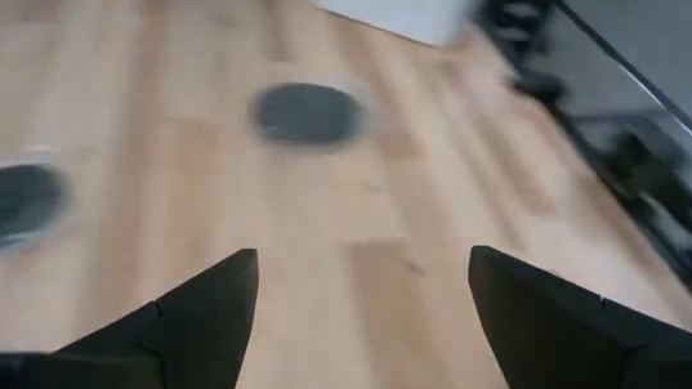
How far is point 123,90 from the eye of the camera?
38.5cm

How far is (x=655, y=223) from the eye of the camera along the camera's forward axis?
33.2 cm

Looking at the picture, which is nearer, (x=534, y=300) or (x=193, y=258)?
(x=534, y=300)

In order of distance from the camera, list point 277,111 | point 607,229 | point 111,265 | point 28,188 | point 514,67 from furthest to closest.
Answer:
point 514,67 > point 277,111 > point 607,229 > point 28,188 > point 111,265

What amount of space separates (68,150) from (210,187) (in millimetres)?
127

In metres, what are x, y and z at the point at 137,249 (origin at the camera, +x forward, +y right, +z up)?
(0.283, -0.144, -0.038)

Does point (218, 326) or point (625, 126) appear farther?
point (625, 126)

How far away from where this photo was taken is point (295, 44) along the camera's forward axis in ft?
1.50

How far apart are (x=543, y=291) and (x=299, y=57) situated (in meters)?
0.41

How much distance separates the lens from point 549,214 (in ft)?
1.10

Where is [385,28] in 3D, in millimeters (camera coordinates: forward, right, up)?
(484, 46, 194)

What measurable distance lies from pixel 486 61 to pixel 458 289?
29.1 centimetres

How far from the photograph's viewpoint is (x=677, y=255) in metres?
0.32

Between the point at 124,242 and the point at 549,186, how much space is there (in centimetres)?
33.5

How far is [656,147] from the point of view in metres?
0.32

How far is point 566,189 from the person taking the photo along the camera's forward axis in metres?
0.35

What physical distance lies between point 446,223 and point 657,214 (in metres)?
0.17

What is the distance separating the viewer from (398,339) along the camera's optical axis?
262mm

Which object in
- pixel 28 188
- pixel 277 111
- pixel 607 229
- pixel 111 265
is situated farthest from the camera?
pixel 277 111

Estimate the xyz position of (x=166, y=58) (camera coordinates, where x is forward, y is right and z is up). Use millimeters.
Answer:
(423, -187, 141)

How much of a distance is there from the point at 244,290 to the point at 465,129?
34.0cm

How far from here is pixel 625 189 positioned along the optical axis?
1.123 feet

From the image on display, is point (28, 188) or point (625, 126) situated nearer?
point (28, 188)
